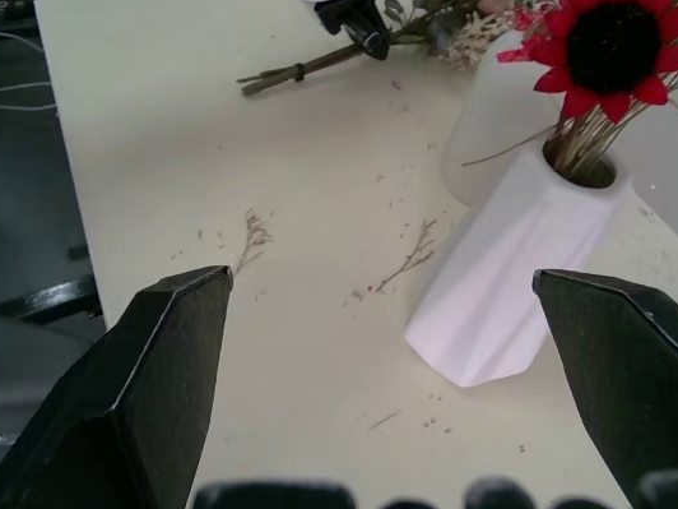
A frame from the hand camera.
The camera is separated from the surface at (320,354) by 11.6 inches.
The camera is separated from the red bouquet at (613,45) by 6.0 inches.
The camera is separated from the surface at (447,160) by 14.6 inches.
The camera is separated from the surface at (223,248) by 13.0 inches.
